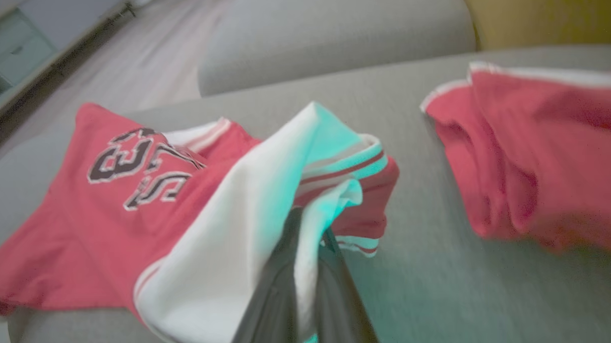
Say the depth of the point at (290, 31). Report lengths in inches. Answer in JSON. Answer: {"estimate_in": 20}
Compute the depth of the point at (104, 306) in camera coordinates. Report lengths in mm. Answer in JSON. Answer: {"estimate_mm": 179}
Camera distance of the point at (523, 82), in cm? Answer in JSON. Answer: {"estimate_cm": 18}
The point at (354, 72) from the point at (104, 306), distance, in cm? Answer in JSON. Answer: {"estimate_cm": 36}
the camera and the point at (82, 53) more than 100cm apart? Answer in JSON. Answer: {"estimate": true}
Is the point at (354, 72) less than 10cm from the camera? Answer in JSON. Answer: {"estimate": false}
